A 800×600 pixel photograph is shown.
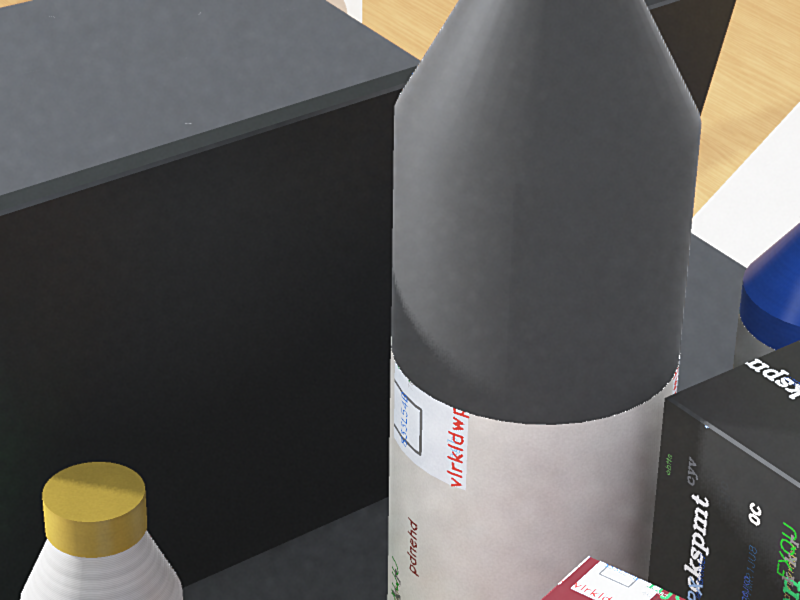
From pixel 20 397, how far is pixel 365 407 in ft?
0.540

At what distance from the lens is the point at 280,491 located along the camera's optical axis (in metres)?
0.791

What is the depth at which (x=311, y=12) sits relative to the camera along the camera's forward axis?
4.125 feet

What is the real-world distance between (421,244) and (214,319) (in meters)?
0.120

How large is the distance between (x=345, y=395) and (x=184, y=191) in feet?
0.493

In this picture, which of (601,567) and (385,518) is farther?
(385,518)

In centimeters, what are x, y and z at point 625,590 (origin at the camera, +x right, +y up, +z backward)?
(5.7, -7.4, -54.0)

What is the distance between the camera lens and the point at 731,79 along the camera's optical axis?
311.3 cm

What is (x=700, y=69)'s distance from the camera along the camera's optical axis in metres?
0.788

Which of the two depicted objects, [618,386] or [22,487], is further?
[22,487]

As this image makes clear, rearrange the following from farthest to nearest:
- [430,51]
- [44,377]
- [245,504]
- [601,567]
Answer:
[245,504] > [44,377] > [430,51] > [601,567]

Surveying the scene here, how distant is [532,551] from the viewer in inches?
25.05

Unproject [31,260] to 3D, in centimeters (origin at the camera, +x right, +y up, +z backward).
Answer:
(-10.9, 1.2, -62.9)

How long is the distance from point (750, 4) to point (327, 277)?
2730 millimetres

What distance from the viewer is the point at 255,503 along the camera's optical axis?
2.578ft

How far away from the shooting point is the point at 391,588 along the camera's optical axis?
68.6 centimetres

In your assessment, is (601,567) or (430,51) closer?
(601,567)

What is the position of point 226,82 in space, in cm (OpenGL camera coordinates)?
(-9.5, 12.0, -117.3)

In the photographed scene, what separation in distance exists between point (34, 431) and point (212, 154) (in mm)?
109

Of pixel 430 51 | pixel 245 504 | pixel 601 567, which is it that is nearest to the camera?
pixel 601 567

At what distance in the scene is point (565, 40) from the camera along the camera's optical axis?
571 millimetres

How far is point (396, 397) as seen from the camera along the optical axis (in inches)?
25.42

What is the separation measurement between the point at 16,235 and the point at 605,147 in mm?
174
